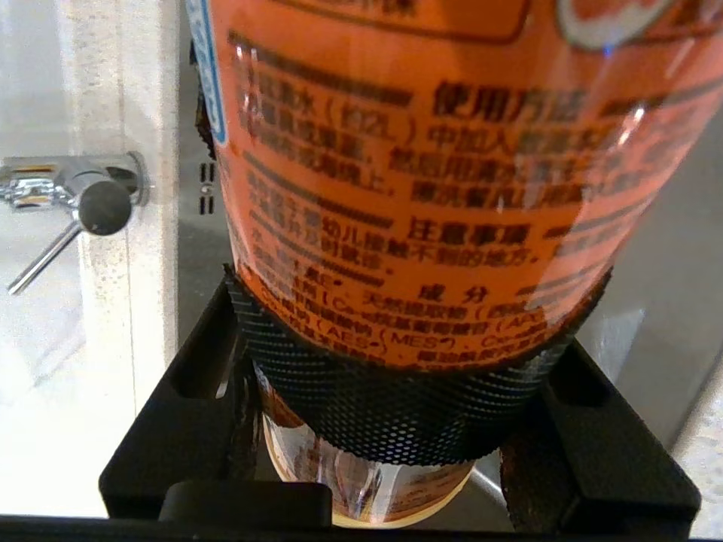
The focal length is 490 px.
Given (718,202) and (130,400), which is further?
(130,400)

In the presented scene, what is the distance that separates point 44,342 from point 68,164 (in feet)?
0.739

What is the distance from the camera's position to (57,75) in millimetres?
413

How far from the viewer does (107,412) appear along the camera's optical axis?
1.918 ft

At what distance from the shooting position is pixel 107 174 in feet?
1.227

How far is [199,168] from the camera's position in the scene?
0.430 meters

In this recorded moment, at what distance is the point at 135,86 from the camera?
41.7 centimetres

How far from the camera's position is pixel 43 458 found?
55.2cm

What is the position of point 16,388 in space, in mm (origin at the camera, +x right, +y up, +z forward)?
(-374, -127, 498)

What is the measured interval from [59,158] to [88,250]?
0.421 feet

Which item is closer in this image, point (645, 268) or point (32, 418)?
point (645, 268)

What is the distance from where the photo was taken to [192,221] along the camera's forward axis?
0.447m

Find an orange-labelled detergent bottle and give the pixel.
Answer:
(430,173)

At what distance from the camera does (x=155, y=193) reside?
423 millimetres

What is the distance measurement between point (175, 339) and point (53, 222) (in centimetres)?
16.5

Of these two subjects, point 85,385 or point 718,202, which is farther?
point 85,385

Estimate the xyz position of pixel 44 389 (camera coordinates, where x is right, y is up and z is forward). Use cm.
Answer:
(-35.8, -13.4, 52.1)

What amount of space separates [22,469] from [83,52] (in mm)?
470
